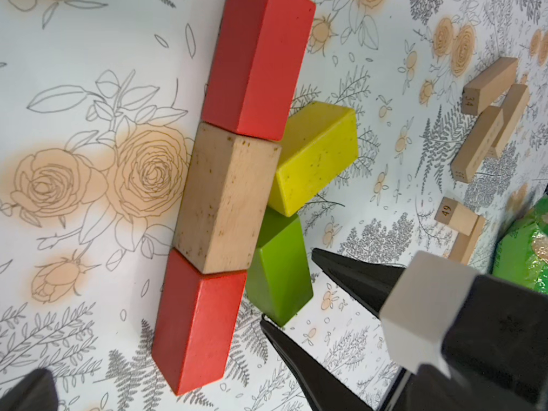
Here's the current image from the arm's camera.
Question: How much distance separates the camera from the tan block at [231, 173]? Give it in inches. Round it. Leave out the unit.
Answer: 6

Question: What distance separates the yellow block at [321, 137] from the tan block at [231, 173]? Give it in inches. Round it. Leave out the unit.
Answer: 2

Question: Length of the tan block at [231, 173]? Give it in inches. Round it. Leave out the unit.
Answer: 2

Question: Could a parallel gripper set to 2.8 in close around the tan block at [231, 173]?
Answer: Yes

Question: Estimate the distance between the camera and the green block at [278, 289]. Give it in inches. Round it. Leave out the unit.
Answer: 8

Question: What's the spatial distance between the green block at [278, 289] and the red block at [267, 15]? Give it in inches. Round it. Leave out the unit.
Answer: 5

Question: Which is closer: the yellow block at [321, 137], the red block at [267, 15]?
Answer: red block

